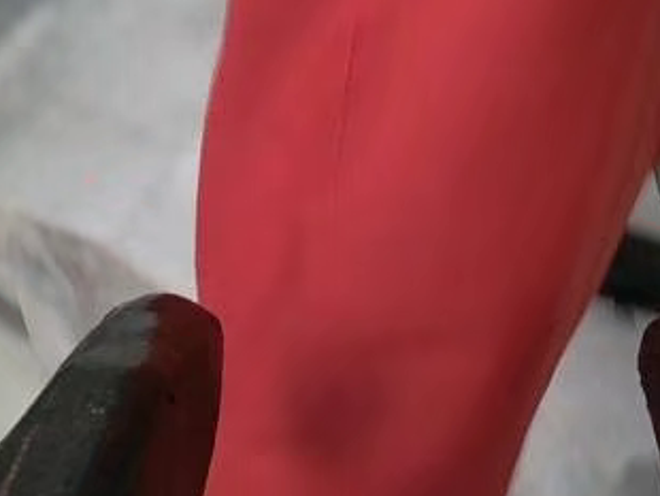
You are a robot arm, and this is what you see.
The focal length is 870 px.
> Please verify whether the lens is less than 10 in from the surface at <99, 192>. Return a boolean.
false
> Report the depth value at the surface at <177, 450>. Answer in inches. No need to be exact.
about 3 in
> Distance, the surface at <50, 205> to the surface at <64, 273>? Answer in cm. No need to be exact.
about 7 cm
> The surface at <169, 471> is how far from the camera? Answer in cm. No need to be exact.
about 8 cm
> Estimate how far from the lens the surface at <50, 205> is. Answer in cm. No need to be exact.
about 86 cm
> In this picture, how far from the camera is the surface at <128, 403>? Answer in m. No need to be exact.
about 0.07 m
